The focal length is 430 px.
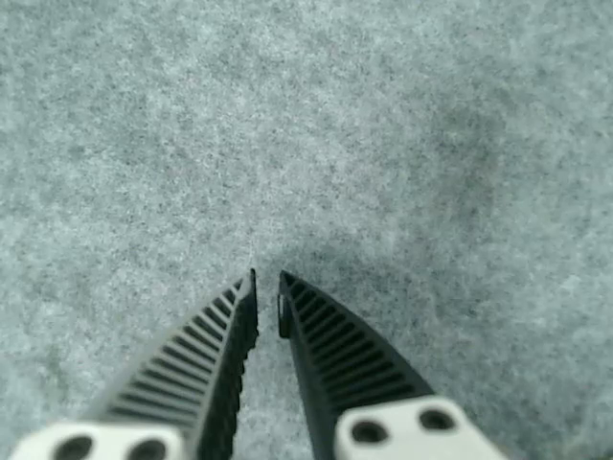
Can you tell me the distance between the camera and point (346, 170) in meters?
0.15

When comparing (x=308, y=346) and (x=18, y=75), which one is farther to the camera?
(x=18, y=75)

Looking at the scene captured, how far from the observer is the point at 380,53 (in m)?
0.15

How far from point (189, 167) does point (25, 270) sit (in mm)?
62

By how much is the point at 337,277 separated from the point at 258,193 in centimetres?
3.9

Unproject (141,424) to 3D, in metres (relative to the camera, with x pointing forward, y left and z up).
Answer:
(0.071, 0.027, -0.031)

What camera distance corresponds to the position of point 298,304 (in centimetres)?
11.4

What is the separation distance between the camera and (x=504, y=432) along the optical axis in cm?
14.6

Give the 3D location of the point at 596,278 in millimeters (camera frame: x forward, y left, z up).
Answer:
(149, -100, -15)

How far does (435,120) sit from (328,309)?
0.08 metres

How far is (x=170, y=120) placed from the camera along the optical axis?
0.14 metres

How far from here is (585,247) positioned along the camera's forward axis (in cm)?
15.0

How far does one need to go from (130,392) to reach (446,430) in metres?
0.06

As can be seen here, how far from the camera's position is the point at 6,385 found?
0.14 meters

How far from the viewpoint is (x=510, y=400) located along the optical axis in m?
0.15

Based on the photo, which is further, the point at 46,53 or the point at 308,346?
the point at 46,53

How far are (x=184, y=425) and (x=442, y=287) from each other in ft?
0.33

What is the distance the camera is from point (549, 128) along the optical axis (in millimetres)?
152

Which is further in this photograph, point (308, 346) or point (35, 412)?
point (35, 412)

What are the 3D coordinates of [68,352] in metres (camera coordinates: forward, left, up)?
(0.139, 0.076, -0.038)

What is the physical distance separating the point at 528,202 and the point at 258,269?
96mm
